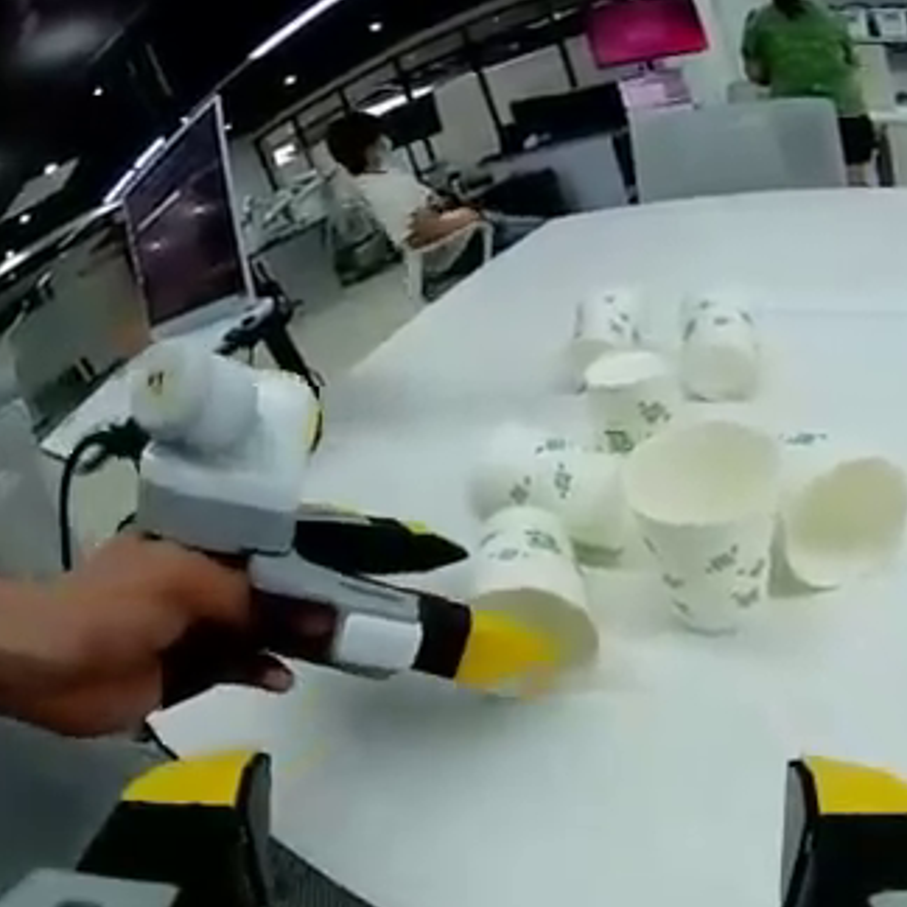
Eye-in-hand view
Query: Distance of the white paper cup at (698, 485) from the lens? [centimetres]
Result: Around 24.9 cm
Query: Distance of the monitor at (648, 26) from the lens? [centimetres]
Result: Around 215.8 cm
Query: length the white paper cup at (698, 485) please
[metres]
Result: Around 0.102 m
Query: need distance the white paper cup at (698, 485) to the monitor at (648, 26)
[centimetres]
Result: Around 292.4 cm
